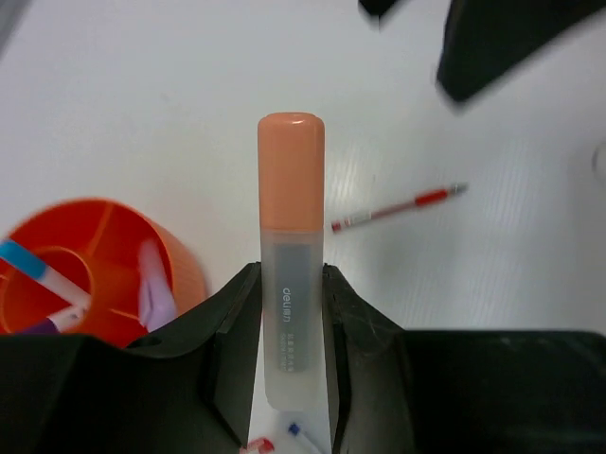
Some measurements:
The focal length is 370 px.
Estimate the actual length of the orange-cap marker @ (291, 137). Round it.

around 11 centimetres

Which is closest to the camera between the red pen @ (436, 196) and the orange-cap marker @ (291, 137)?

The orange-cap marker is closer.

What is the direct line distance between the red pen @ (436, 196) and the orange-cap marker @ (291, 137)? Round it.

Looks like 26 centimetres.

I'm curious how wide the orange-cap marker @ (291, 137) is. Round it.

2 centimetres or so.

